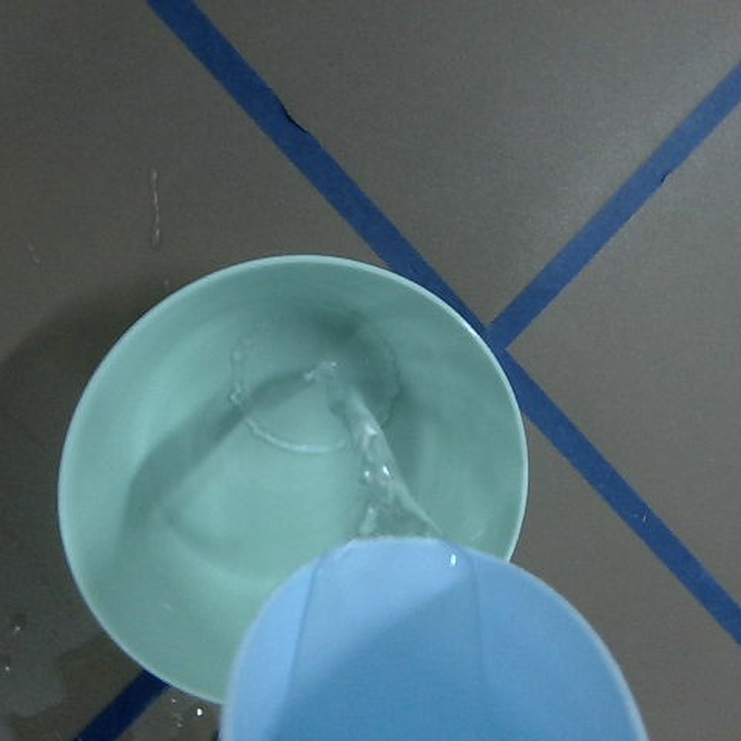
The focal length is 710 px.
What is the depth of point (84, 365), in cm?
21.0
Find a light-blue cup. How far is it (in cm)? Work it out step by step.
Location: (419, 621)
Endpoints: (244, 639), (599, 639)
Apparent span = 599 − 244 = 355 px
True span ≈ 7.9 cm
Distance = focal length × true span / apparent span = 710 × 7.9 / 355 = 15.8 cm
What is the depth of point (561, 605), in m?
0.16
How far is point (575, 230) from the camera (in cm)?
23.2
